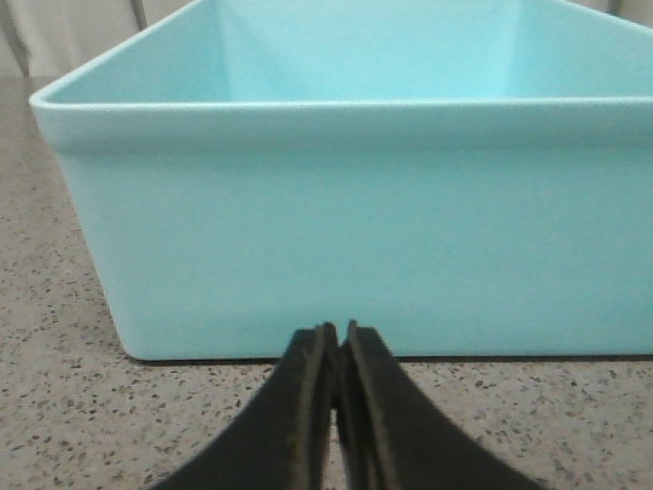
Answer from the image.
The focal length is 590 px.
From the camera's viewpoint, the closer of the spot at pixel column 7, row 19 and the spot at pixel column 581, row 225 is the spot at pixel column 581, row 225.
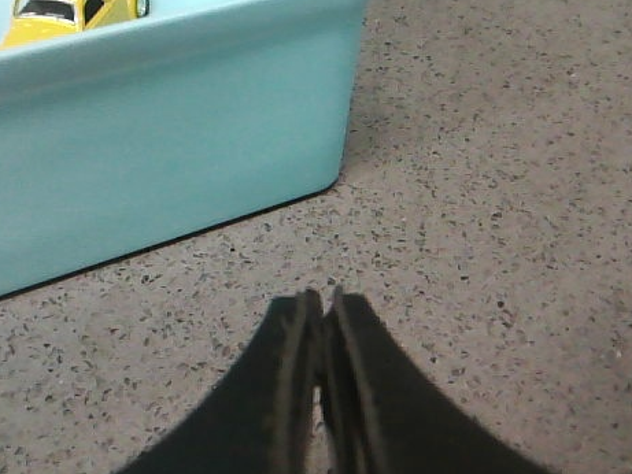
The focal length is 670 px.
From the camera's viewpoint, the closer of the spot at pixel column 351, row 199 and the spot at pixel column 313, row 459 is the spot at pixel column 313, row 459.
